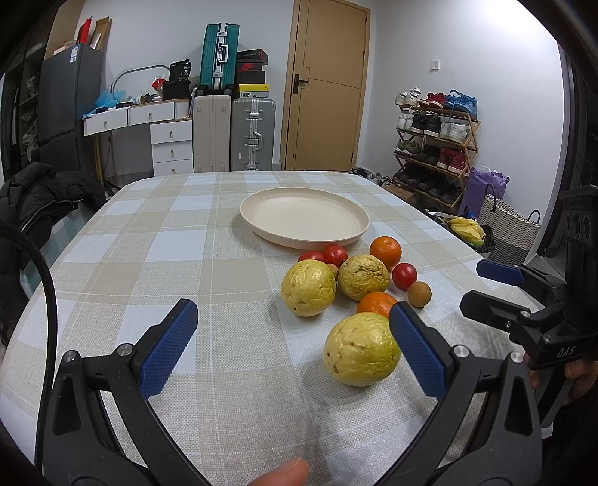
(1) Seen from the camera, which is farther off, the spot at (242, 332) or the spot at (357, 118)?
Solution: The spot at (357, 118).
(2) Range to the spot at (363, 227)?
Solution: Approximately 13.9 inches.
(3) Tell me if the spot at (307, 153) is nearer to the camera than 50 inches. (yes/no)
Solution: No.
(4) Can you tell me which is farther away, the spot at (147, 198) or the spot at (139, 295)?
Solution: The spot at (147, 198).
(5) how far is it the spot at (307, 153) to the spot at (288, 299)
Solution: Approximately 103.4 inches.
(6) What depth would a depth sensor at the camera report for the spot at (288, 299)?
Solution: Approximately 8.1 inches.
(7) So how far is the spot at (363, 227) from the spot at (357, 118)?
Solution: Approximately 105.8 inches.
